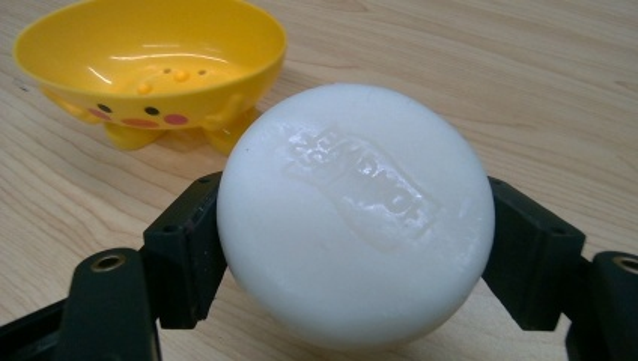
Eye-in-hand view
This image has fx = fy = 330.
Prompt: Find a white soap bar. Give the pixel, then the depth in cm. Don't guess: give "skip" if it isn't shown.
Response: (355,215), 7 centimetres

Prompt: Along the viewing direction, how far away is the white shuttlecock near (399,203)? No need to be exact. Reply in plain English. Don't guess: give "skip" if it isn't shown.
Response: skip

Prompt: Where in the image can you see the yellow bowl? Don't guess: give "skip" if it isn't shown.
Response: (149,60)

